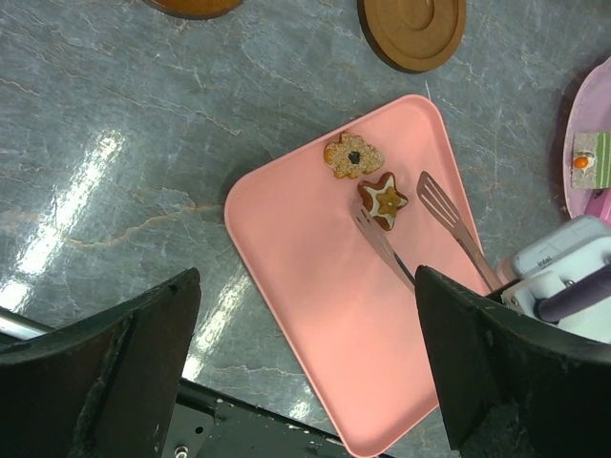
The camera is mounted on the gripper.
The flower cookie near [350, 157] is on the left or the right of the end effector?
right
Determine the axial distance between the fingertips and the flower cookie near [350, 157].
about 17cm
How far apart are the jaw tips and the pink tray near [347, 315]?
about 21cm
